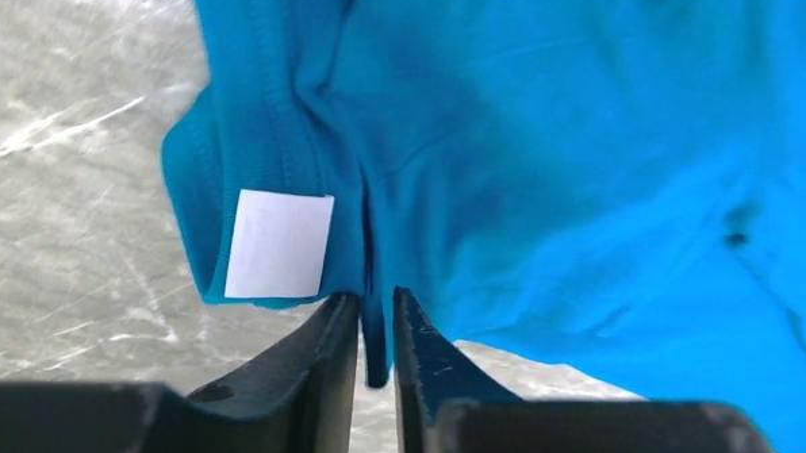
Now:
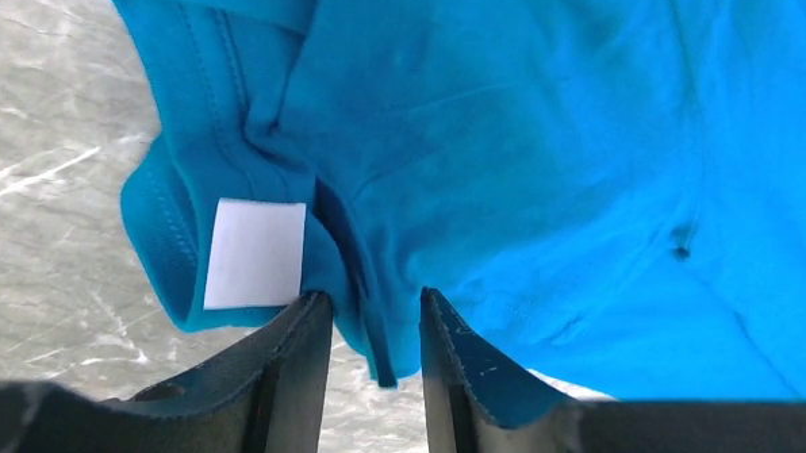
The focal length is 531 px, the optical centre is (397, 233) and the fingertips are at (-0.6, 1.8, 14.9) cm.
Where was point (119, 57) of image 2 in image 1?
out of view
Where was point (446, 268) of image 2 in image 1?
[485, 252]
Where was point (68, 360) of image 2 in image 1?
[96, 335]
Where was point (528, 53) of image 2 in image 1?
[588, 4]
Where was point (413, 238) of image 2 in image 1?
[460, 216]
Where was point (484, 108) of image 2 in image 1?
[538, 69]
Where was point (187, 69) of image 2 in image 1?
[239, 15]
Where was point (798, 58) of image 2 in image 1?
out of view
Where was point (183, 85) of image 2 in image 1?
[234, 33]
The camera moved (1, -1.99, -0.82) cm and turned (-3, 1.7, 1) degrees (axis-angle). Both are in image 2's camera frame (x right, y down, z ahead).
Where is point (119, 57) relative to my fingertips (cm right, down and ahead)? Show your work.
Match in image 1: out of view, so can't triangulate
Estimated depth ≈ 13.4 cm
Right of the camera = (x - centre x) * depth / focal length = (119 - 397) * 13.4 / 531 = -7.0 cm
Down from the camera = (y - centre y) * depth / focal length = (57 - 233) * 13.4 / 531 = -4.4 cm
Offset = (right, down, depth) - fingertips = (-7.0, -4.4, 13.4) - (-0.6, 1.8, 14.9) = (-6.4, -6.2, -1.5) cm
If I closed now, would that point be between the fingertips? no
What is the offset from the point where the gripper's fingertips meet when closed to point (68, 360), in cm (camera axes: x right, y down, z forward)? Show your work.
Match in image 1: (96, 335)
Lens distortion: small
Corrected for the turn = (96, 335) rotated by (3, -1.7, -1) degrees = (79, 313)
Parallax in y = 313 - 360 = -47 px
Pixels from centre = 313 - 233 = 80 px
Depth = (focal length * move down - pixels from centre * move ahead) / parallax = (531 * (-1.99) - 80 * (-0.82)) / (-47) = (-1056.69 - (-65.6)) / (-47) = -991.09 / (-47) = 21.1 cm
Right of the camera = (x - centre x) * depth / focal length = (68 - 397) * 21.1 / 531 = -13.1 cm
Down from the camera = (y - centre y) * depth / focal length = (360 - 233) * 21.1 / 531 = 5.0 cm
Offset = (right, down, depth) - fingertips = (-13.1, 5.0, 21.1) - (-0.6, 1.8, 14.9) = (-12.5, 3.2, 6.2) cm
If I closed now, would that point be between the fingertips? no
